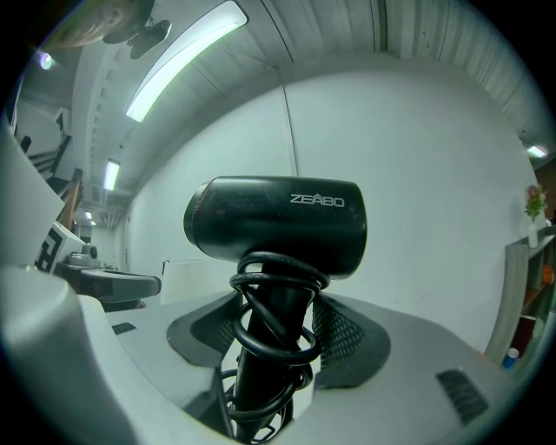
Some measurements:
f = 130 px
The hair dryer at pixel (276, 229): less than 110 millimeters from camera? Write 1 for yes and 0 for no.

1

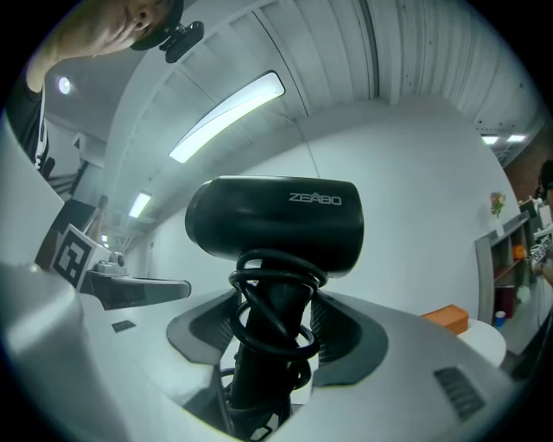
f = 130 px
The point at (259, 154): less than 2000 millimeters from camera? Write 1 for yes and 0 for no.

1

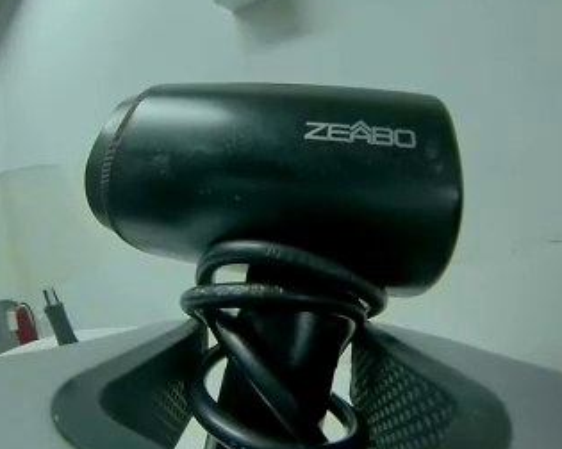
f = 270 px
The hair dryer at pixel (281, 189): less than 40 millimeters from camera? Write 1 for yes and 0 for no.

0

